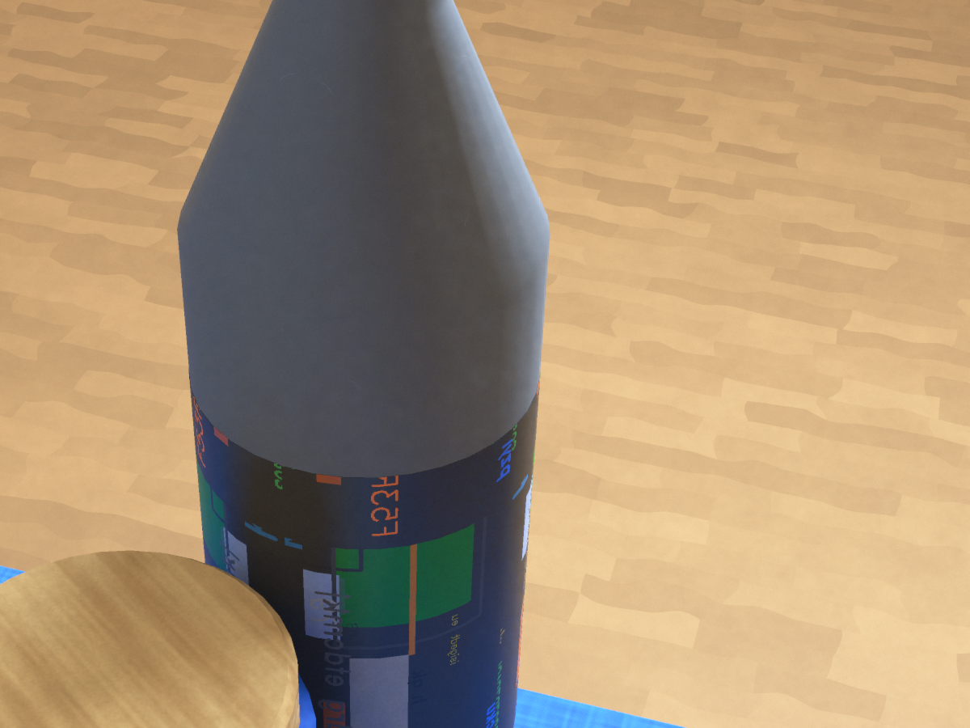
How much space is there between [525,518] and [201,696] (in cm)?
8.7

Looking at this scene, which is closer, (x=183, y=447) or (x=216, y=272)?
(x=216, y=272)

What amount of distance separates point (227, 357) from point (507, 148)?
68 millimetres

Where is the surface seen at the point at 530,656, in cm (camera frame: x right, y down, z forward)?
(4.2, 27.0, 156.4)

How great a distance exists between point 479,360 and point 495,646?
89 millimetres

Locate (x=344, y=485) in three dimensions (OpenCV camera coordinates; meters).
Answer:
(-0.028, 0.024, 0.340)

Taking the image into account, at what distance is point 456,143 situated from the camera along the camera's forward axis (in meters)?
0.316

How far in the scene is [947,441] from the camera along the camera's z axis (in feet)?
6.029

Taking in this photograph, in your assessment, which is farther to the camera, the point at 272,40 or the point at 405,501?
the point at 405,501

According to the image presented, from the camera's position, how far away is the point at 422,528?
350 millimetres

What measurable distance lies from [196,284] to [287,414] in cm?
3.1

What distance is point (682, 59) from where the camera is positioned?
253.6 centimetres

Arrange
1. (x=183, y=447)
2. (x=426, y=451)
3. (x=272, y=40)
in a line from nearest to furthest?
(x=272, y=40) < (x=426, y=451) < (x=183, y=447)

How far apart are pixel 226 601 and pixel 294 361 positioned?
0.061m

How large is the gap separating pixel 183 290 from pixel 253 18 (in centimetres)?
232.5

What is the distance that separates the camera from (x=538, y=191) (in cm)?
221.9

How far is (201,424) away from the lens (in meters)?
0.356

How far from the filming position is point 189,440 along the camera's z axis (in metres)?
1.790

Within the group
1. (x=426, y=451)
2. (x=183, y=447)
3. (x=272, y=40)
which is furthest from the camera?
(x=183, y=447)

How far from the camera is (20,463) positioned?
1.750 meters

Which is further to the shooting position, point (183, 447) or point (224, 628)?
point (183, 447)

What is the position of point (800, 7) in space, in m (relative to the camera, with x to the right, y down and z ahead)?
(0.503, -0.567, 2.695)

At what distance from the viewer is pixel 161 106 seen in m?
2.361
